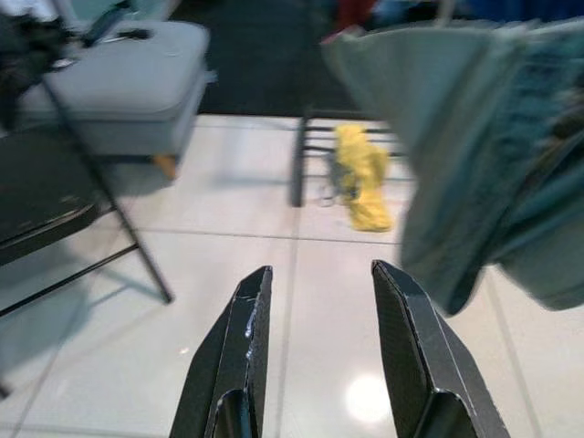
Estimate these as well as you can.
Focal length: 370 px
Of the surface at (388, 366) and the surface at (47, 65), the one in front from the camera's view is the surface at (388, 366).
The surface at (144, 42) appears at a camera distance of 40.0 inches.
From the look of it, the surface at (109, 273) is 35.0 inches from the camera.
The surface at (105, 104) lies at roughly 33.8 inches from the camera.
The range from the camera to the surface at (512, 355) is 31.3 inches.
The surface at (330, 364) is at a depth of 30.4 inches.
